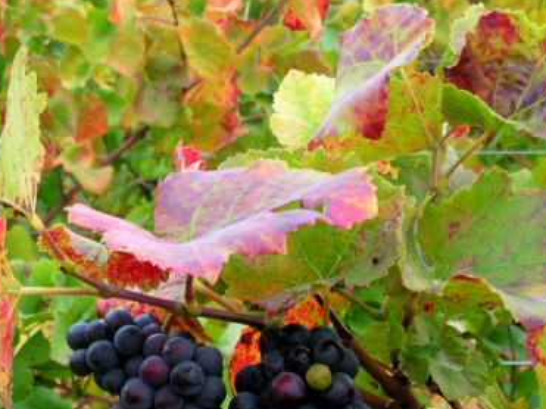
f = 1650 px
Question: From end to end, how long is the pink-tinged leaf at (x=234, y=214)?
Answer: 13.9 centimeters

